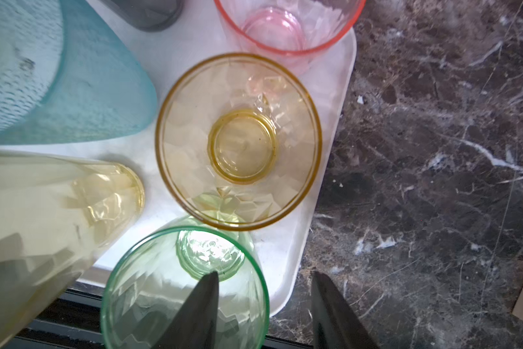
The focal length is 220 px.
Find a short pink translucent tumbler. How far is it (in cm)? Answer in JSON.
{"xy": [288, 2], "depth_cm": 19.7}
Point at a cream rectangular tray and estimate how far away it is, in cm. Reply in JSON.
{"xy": [166, 51], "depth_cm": 19.4}
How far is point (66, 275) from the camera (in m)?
0.105
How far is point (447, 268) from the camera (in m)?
0.226
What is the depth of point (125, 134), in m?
0.175
